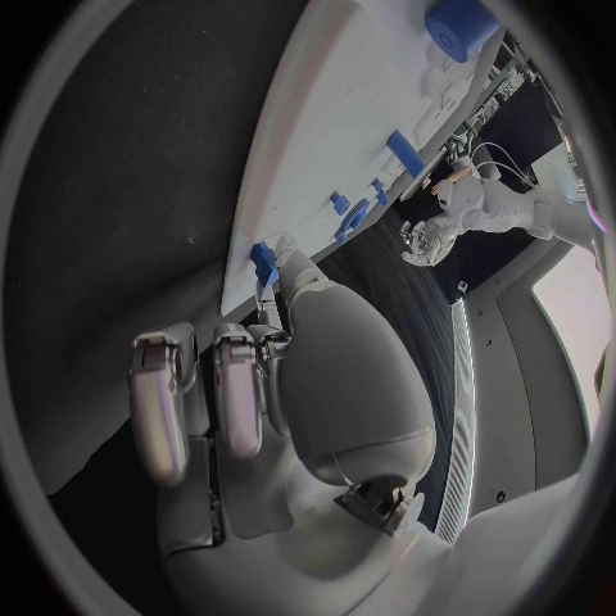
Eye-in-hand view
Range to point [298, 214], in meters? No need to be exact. Approximately 0.12 meters.
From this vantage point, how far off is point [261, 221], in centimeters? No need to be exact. Approximately 9 centimeters.
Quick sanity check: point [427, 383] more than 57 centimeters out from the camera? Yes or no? Yes.
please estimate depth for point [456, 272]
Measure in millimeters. Approximately 2319 millimeters.
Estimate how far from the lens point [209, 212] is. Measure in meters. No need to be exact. Approximately 0.08 meters.
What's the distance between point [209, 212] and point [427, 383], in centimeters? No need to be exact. Approximately 153 centimeters.
